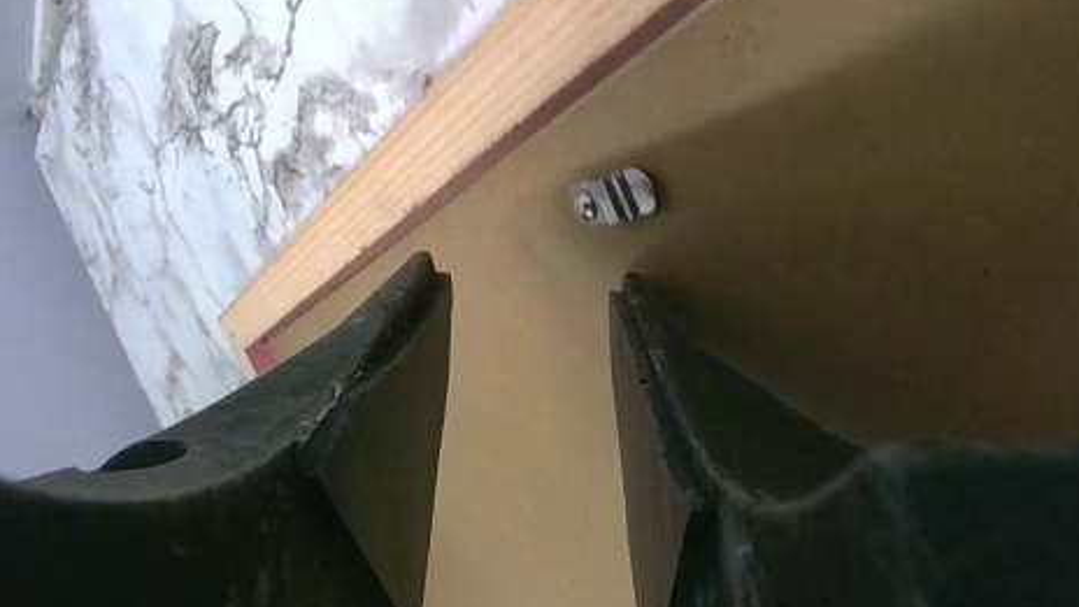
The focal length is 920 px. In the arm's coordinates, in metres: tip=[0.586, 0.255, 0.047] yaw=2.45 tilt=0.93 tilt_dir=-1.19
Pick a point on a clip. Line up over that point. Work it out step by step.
Clip: pixel (615, 198)
Spot straight below the gripper: (590, 264)
Error right in the picture ~ 0.008 m
Error up in the picture ~ 0.017 m
Picture right, in the arm's axes = (cos(yaw), sin(yaw)) = (cos(2.45), sin(2.45)) = (-0.770, 0.638)
Picture up, in the arm's axes = (-sin(yaw), cos(yaw)) = (-0.638, -0.770)
Move = error right * picture right + error up * picture up = 0.008 * (-0.770, 0.638) + 0.017 * (-0.638, -0.770) = (-0.017, -0.008) m
New position = tip + move = (0.586, 0.255) + (-0.017, -0.008) = (0.569, 0.247) m
Distance to move = sqrt((-0.017)**2 + (-0.008)**2) = 0.019 m
Lined up to begin with (within 0.02 m)? 0.019 < 0.02, so yes
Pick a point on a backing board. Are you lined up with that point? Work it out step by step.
Backing board: pixel (929, 147)
Spot straight below the gripper: (590, 264)
Error right in the picture ~ 0.054 m
Error up in the picture ~ 0.040 m
Picture right, in the arm's axes = (cos(yaw), sin(yaw)) = (cos(2.45), sin(2.45)) = (-0.770, 0.638)
Picture up, in the arm's axes = (-sin(yaw), cos(yaw)) = (-0.638, -0.770)
Move = error right * picture right + error up * picture up = 0.054 * (-0.770, 0.638) + 0.040 * (-0.638, -0.770) = (-0.067, 0.004) m
New position = tip + move = (0.586, 0.255) + (-0.067, 0.004) = (0.519, 0.259) m
Distance to move = sqrt((-0.067)**2 + 0.004**2) = 0.067 m
Lined up (within 0.02 m)? 0.067 >= 0.02, so no
